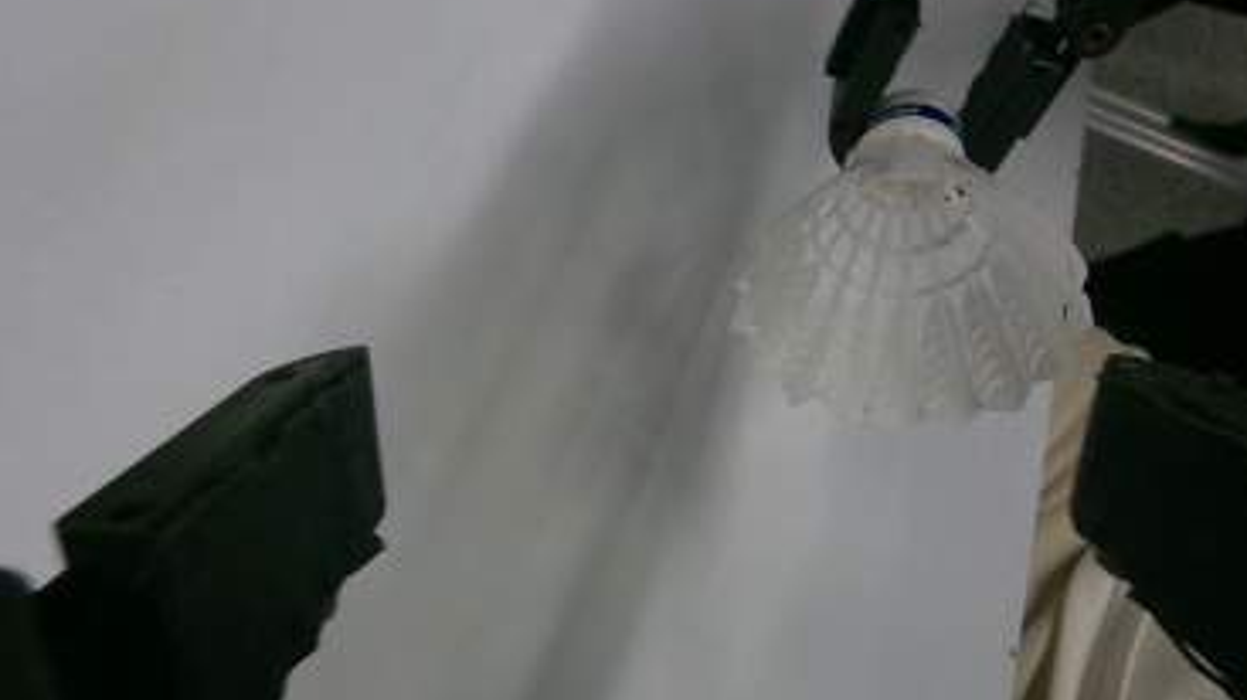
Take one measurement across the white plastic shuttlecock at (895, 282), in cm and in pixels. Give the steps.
Physical size ~ 6.3 cm
Edge pixels: (812, 191), (1011, 410)
Size in the image = sqrt((1011 - 812)**2 + (410 - 191)**2) = 296 px
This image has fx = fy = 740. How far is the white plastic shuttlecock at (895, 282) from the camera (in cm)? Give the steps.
Distance from the camera = focal length * physical size / size in the image = 740 * 6.3 / 296 = 15.8 cm
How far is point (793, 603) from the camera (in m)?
0.226
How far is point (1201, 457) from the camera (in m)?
0.073
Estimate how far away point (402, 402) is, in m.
0.236
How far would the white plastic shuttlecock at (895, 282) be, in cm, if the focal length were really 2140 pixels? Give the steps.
Distance from the camera = focal length * physical size / size in the image = 2140 * 6.3 / 296 = 45.5 cm
